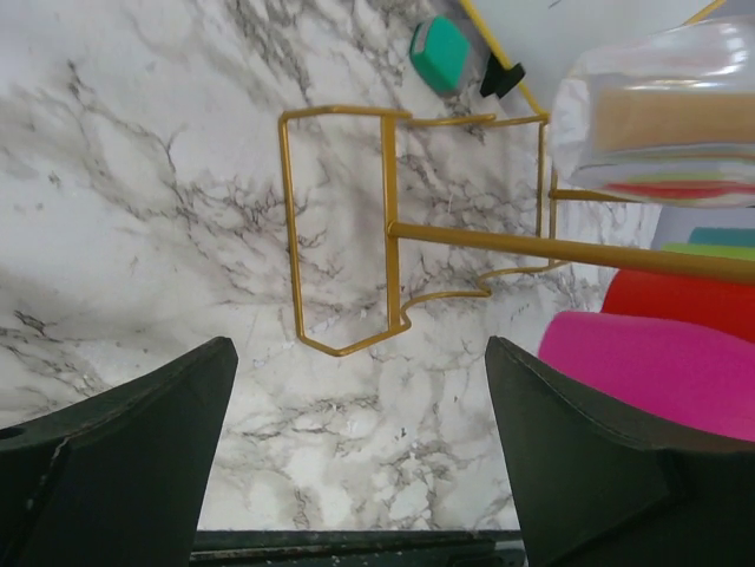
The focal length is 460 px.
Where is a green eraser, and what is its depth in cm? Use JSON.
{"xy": [439, 50], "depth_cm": 35.7}
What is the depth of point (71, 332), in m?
0.23
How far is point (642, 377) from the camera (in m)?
0.19
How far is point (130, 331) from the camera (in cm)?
25.2
